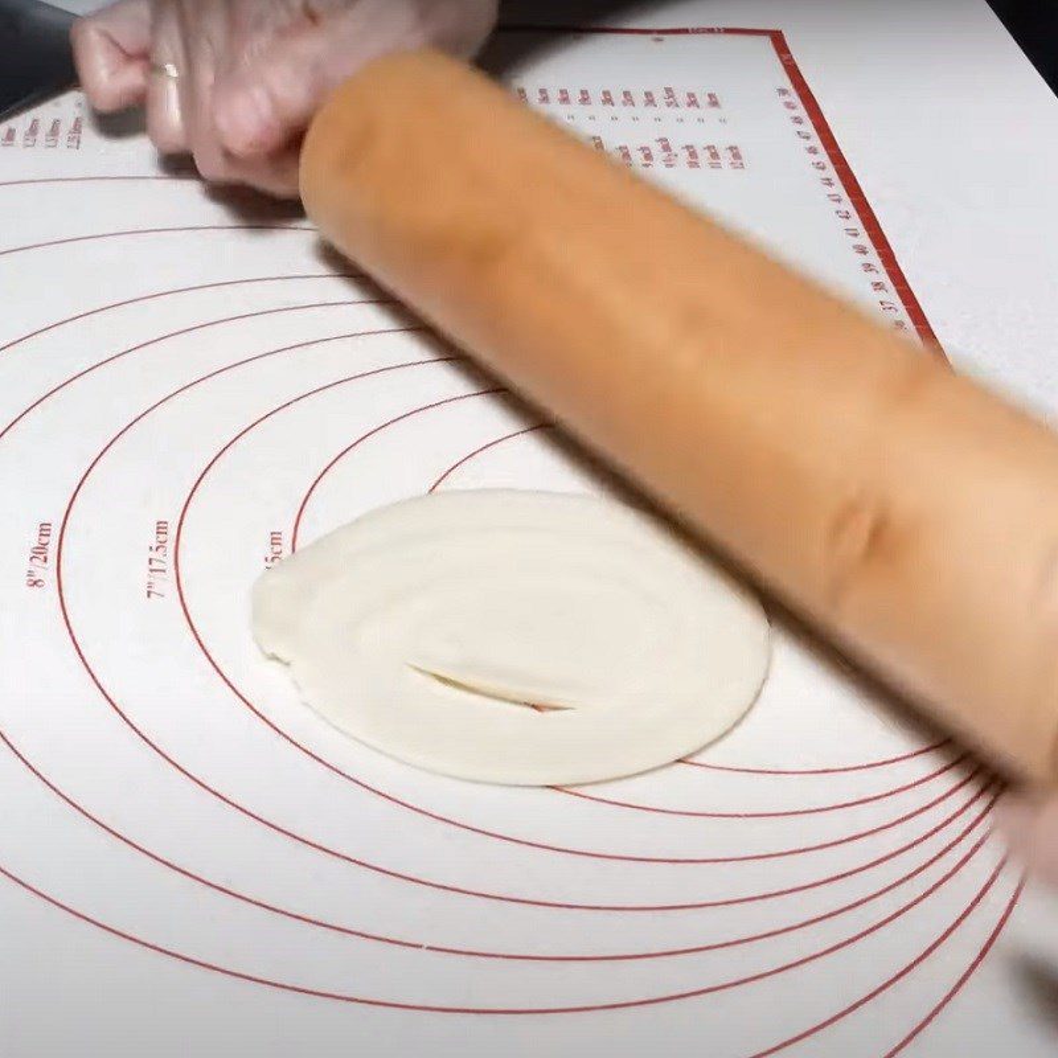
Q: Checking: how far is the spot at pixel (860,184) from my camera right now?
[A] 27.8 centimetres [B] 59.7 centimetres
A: [B]
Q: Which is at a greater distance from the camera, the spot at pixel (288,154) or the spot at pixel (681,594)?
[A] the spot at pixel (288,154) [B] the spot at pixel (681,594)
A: [A]
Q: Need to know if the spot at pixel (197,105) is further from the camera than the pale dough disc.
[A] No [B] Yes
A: [B]
